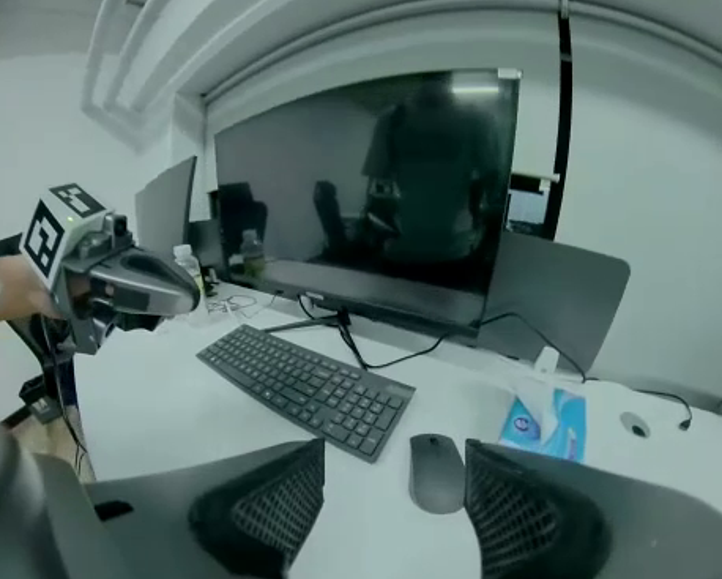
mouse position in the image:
(435, 474)
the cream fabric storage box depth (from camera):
Not visible.
